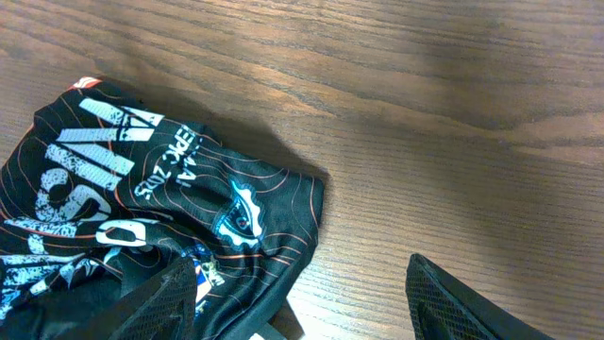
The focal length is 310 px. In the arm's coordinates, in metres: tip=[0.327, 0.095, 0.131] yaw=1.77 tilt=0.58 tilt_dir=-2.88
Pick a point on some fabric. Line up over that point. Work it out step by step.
Fabric: at (130, 195)
Where the gripper would land: (307, 246)
Offset right in the picture ≈ -0.122 m
Offset up in the picture ≈ 0.033 m
Picture right, in the arm's axes = (cos(yaw), sin(yaw)) = (cos(1.77), sin(1.77)) = (-0.198, 0.980)
Picture up, in the arm's axes = (-sin(yaw), cos(yaw)) = (-0.980, -0.198)
Move = offset right × picture right + offset up × picture up = -0.122 × (-0.198, 0.980) + 0.033 × (-0.980, -0.198) = (-0.008, -0.126) m
Goal = tip + move = (0.327, 0.095) + (-0.008, -0.126) = (0.319, -0.031) m
Length of the move = √((-0.008)² + (-0.126)²) = 0.126 m
Lined up before the move (within 0.02 m)? 0.126 ≥ 0.02, so no
